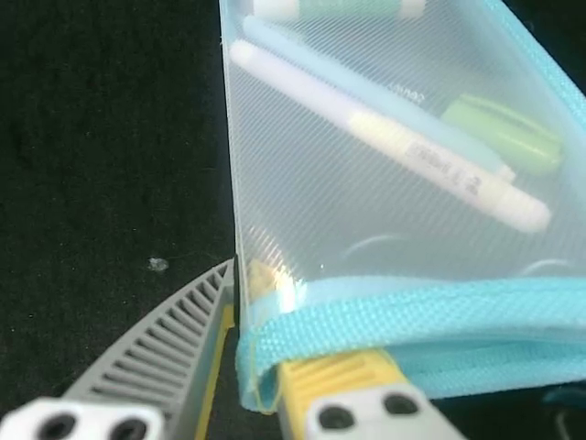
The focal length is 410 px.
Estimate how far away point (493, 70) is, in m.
0.202
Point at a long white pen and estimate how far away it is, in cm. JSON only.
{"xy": [394, 148], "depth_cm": 18.1}
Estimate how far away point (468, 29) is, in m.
0.216
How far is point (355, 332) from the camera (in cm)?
9.0
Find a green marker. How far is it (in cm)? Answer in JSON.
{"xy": [504, 133], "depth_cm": 18.4}
